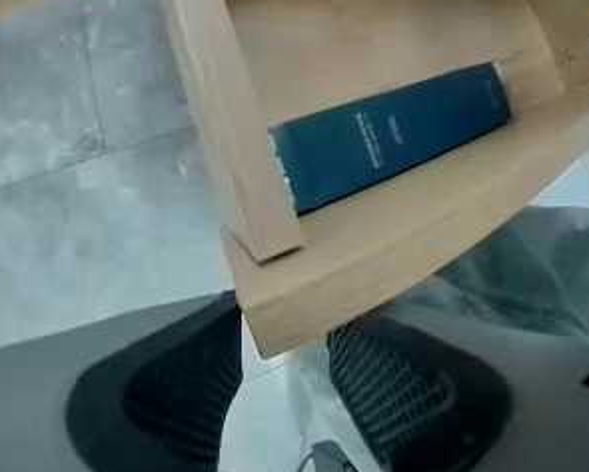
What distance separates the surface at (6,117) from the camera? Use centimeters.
35.9
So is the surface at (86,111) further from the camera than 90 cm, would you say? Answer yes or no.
no
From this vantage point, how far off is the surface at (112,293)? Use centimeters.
42.0
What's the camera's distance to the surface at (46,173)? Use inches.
15.2
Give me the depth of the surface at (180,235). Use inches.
17.4
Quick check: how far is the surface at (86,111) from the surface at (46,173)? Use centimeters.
11.9
